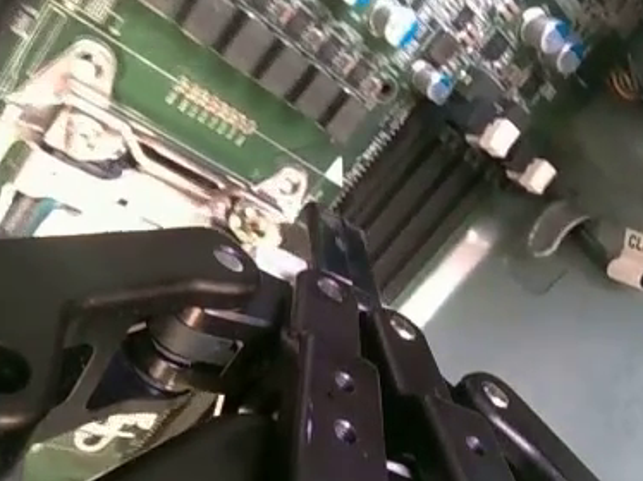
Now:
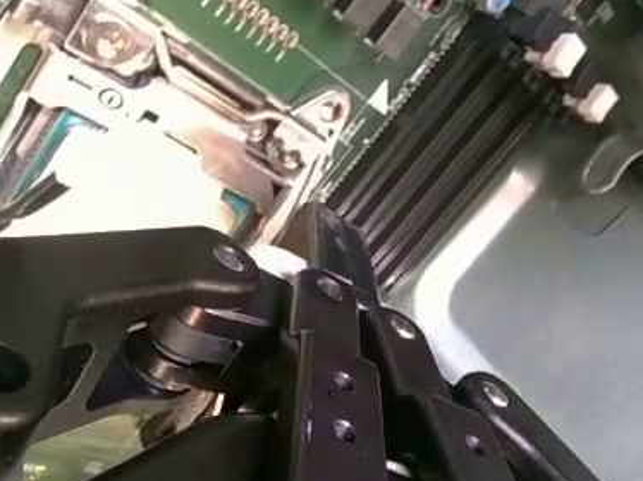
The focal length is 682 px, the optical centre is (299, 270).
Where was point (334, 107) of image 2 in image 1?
[293, 182]
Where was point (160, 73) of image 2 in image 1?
[132, 161]
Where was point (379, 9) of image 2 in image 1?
[325, 101]
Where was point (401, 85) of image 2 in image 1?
[355, 161]
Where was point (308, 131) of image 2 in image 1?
[269, 204]
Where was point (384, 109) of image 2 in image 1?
[340, 181]
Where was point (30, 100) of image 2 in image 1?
[17, 192]
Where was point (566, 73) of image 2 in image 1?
[502, 152]
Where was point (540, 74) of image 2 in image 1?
[479, 153]
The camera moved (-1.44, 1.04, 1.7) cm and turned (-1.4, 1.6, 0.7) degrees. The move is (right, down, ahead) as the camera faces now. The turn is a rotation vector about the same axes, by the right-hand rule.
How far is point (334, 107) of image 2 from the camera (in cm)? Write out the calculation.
Same point in image 1: (293, 182)
Lens distortion: small
Corrected for the turn = (293, 182) rotated by (1.4, -1.6, -0.7) degrees = (273, 165)
Shift in x = 273 − 334 = -61 px
Pixels from centre = 273 − 299 = -26 px
Depth = (focal length × move right − pixels from centre × move ahead) ÷ shift = (682 × (-1.44) − (-26) × 1.7) ÷ (-61) = (-982.08 − (-44.2)) ÷ (-61) = -937.88 ÷ (-61) = 15.4 cm
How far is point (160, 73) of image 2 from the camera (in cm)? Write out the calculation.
Same point in image 1: (132, 161)
Lens distortion: small
Corrected for the turn = (132, 161) rotated by (1.4, -1.6, -0.7) degrees = (109, 145)
Shift in y = 145 − 73 = 72 px
Pixels from centre = 145 − 270 = -125 px
Depth = (focal length × move down − pixels from centre × move ahead) ÷ shift = (682 × 1.04 − (-125) × 1.7) ÷ 72 = (709.28 − (-212.5)) ÷ 72 = 921.78 ÷ 72 = 12.8 cm
